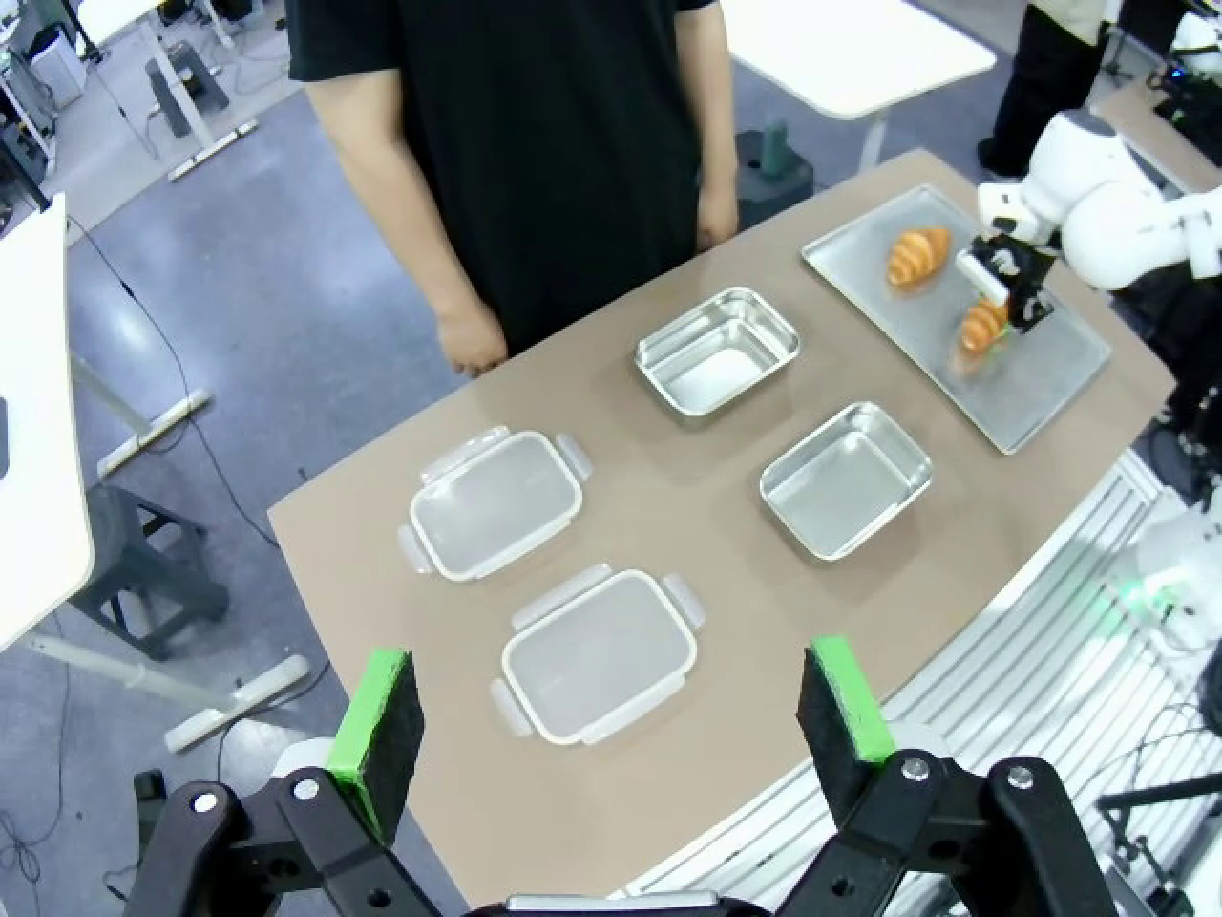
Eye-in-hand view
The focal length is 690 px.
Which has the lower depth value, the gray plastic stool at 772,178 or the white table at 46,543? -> The white table
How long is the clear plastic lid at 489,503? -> 23.4 centimeters
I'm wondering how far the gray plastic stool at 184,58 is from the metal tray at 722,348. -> 349.7 centimeters
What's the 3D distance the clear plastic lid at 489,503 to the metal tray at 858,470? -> 43.3 centimeters
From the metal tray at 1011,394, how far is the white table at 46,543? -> 142.8 centimeters
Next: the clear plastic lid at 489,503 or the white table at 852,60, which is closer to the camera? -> The clear plastic lid
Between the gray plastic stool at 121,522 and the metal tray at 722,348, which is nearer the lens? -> The metal tray
